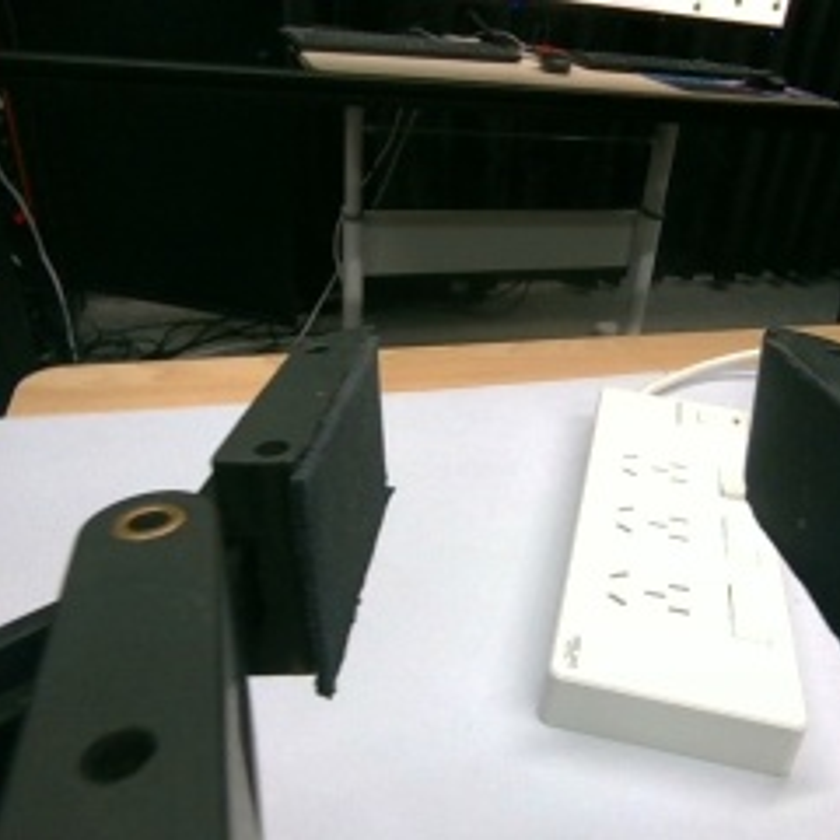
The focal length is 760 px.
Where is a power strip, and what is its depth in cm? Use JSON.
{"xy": [670, 677], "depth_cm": 25.7}
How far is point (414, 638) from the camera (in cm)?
29.2
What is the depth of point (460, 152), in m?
2.05
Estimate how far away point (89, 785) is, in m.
0.05
